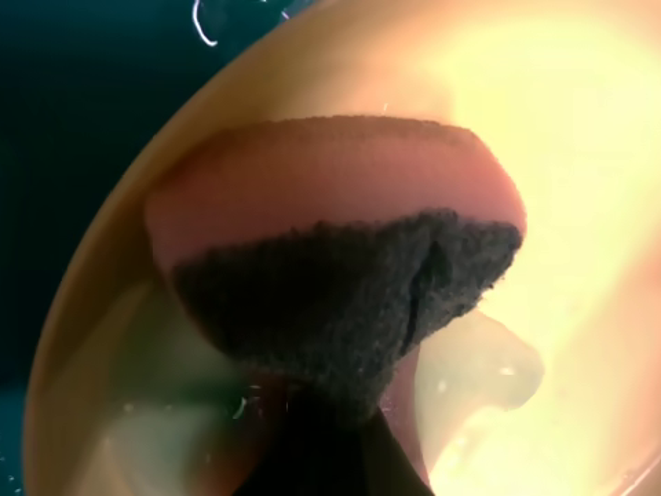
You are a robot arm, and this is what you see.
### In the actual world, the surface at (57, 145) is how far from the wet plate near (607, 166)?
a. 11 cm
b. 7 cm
a

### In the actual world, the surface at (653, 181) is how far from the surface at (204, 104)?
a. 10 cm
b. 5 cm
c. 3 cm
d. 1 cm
a

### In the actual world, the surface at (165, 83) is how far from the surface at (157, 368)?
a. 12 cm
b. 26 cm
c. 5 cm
c

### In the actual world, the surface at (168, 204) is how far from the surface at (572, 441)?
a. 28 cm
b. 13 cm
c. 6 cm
b

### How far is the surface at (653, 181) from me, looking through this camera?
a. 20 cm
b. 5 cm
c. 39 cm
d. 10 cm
d

